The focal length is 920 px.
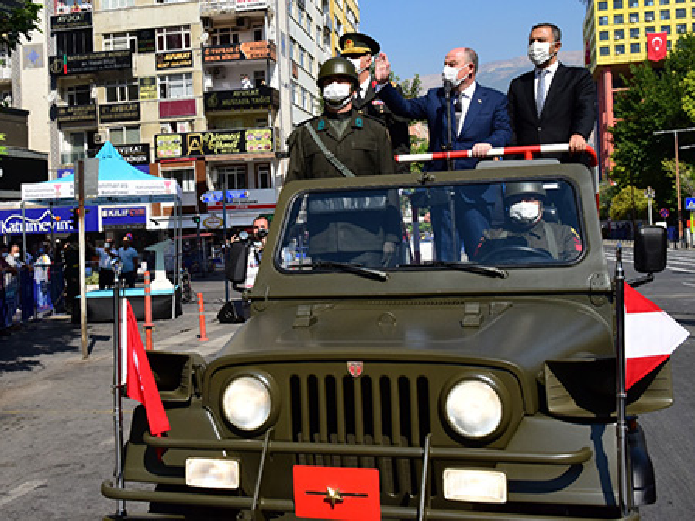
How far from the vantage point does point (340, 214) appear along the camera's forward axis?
485cm

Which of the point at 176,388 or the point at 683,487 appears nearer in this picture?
the point at 176,388

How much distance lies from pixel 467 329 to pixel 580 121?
10.5 ft

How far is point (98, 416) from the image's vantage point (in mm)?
8792

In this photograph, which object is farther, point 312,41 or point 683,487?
point 312,41

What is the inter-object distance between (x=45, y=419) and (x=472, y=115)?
510 cm

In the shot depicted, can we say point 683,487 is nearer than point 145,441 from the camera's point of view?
No

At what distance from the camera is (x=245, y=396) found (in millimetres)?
3458

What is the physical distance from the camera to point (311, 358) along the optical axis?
340 cm

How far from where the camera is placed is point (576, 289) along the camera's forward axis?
4.25m

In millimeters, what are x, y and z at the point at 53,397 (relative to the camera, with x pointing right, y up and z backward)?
(-3287, -1537, -10196)

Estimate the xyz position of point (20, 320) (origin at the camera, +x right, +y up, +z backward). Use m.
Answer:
(-6.82, -1.25, -19.00)

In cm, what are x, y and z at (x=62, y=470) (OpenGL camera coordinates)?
(-202, -149, -648)

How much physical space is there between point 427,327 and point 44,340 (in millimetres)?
13940

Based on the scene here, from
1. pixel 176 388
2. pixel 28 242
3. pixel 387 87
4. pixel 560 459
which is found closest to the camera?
pixel 560 459

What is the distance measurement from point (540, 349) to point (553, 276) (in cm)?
86

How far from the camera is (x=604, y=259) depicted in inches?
173

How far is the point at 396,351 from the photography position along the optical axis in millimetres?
3331

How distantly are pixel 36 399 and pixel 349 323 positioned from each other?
7253mm

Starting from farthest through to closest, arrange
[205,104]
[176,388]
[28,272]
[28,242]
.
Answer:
[205,104]
[28,242]
[28,272]
[176,388]

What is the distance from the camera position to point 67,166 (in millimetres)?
58229

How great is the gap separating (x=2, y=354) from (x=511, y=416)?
12607mm

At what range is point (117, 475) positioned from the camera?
3572 millimetres
